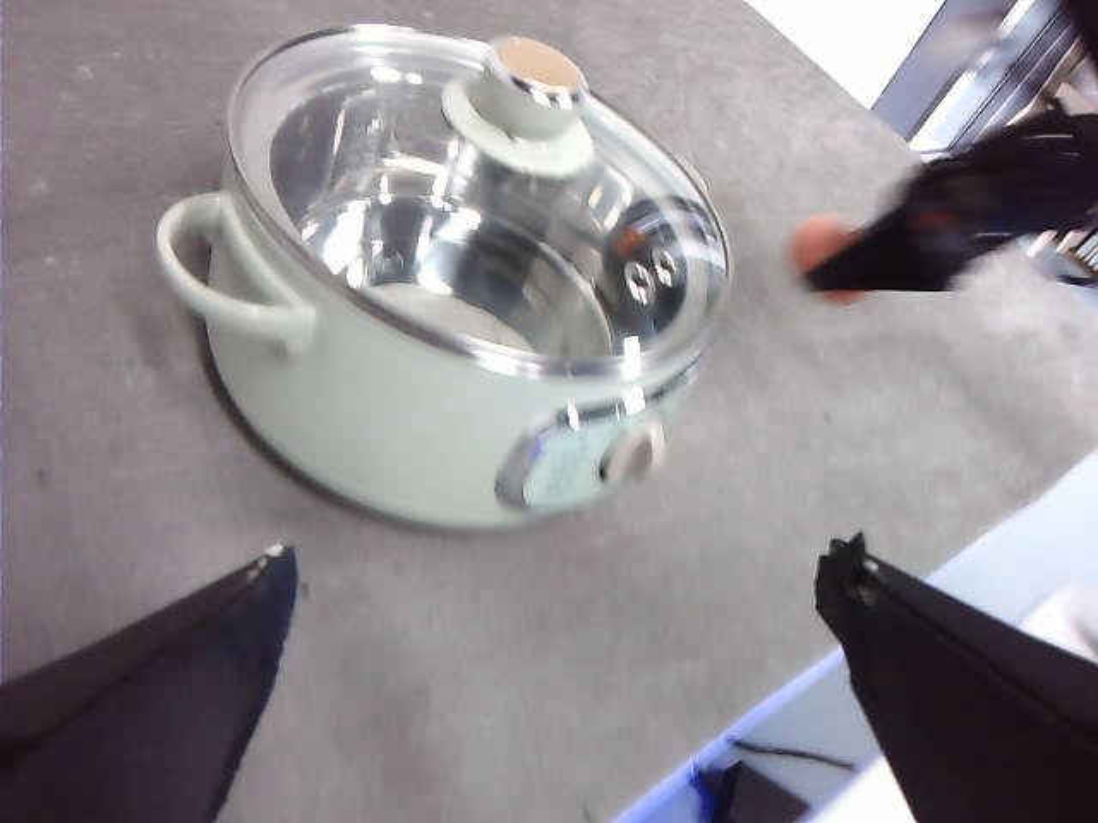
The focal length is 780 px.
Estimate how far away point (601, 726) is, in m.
0.370
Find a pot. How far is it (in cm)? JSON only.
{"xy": [458, 299], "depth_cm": 47.2}
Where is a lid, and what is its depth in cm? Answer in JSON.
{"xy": [486, 249], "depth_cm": 44.8}
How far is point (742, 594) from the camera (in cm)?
45.0
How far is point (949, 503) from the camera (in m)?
0.573
